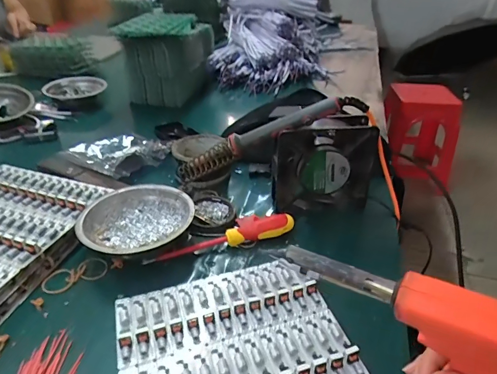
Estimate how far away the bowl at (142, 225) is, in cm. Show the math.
Edges: (75, 234), (194, 204)
Real size across the view ≈ 14.9 cm
Apparent size = √((194 - 75)² + (234 - 204)²) = 123 px
Focal length ≈ 370 px
Distance from the camera = focal length · real size / apparent size = 370 · 14.9 / 123 = 44.8 cm
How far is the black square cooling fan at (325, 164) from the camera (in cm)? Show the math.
Edges: (271, 169), (373, 169)
Real size across the view ≈ 13.5 cm
Apparent size = 373 - 271 = 102 px
Distance from the camera = focal length · real size / apparent size = 370 · 13.5 / 102 = 49.0 cm
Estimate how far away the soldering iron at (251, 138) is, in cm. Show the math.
Edges: (177, 172), (339, 110)
Real size across the view ≈ 22.3 cm
Apparent size = √((339 - 177)² + (172 - 110)²) = 173 px
Distance from the camera = focal length · real size / apparent size = 370 · 22.3 / 173 = 47.7 cm
